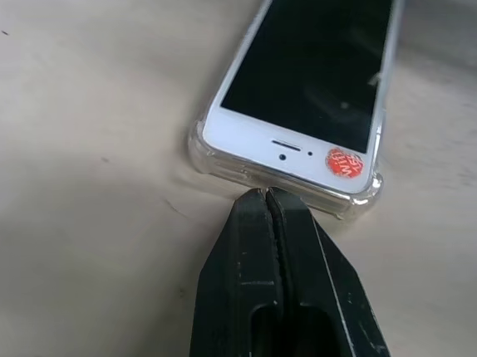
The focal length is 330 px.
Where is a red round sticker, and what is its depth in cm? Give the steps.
Location: (343, 161)
Opposite edges: (327, 157), (361, 171)
Size in pixels = √((361 − 327)² + (171 − 157)²) = 37 px
Real size ≈ 1.2 cm
Distance from the camera = focal length × real size ÷ size in pixels = 330 × 1.2 ÷ 37 = 10.7 cm
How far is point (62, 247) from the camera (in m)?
0.086
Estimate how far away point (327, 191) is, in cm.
10.1
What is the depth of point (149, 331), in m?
0.078
